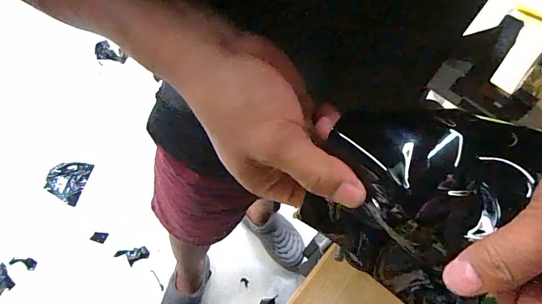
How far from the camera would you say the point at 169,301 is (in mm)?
1042

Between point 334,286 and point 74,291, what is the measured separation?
105.1cm

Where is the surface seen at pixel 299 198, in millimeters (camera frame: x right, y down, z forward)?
(17, 28, 224)

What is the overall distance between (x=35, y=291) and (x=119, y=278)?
24.5 centimetres

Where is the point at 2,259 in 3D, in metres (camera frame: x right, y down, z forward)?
(-0.812, 0.325, 1.137)

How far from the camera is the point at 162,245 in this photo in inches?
47.17

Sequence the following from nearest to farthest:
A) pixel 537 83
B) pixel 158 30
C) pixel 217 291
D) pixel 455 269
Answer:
pixel 455 269
pixel 158 30
pixel 537 83
pixel 217 291

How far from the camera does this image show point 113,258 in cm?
114.9

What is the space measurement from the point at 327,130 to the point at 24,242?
1.28 m

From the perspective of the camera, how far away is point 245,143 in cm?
20.0

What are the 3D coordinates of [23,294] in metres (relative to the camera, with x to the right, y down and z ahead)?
(-0.725, 0.420, 1.101)

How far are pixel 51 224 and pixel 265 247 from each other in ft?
2.30

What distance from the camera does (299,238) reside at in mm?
1144

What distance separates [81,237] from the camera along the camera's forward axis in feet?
3.86

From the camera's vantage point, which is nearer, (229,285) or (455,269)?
(455,269)

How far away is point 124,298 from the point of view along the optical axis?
110.3cm

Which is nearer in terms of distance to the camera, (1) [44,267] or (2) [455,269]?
(2) [455,269]

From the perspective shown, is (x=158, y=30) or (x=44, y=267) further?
(x=44, y=267)

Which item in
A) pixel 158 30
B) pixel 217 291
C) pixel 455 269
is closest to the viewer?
pixel 455 269

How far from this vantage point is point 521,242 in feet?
0.49

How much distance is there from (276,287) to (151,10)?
3.377 ft

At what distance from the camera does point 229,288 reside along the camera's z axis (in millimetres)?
1118
